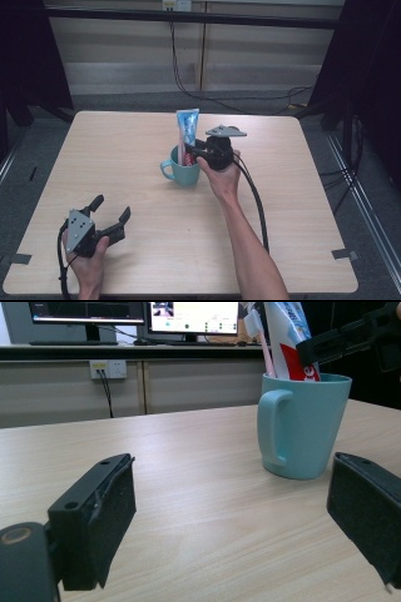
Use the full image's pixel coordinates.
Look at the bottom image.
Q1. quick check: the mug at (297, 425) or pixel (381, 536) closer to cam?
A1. pixel (381, 536)

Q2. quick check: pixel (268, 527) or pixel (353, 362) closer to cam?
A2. pixel (268, 527)

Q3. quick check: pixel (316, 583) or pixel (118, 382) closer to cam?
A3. pixel (316, 583)

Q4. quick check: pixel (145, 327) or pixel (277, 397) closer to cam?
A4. pixel (277, 397)

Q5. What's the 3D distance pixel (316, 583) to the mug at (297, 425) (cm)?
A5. ~14 centimetres

